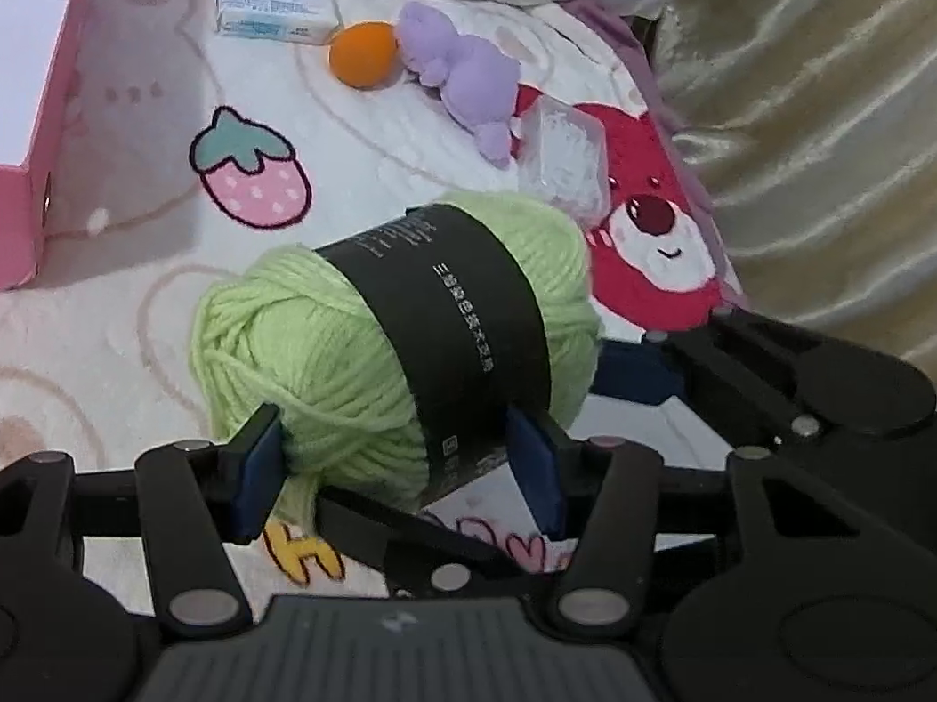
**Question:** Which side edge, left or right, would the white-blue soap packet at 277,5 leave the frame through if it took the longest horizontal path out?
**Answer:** right

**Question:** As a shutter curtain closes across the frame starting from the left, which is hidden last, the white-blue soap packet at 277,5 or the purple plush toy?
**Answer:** the purple plush toy

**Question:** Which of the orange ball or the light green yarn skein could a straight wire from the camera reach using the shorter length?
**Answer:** the light green yarn skein

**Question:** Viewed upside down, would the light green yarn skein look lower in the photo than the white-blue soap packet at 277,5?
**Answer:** no

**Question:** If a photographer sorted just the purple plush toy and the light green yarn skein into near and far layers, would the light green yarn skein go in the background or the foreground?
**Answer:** the foreground

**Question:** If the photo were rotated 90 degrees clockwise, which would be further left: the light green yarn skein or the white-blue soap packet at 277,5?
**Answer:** the light green yarn skein

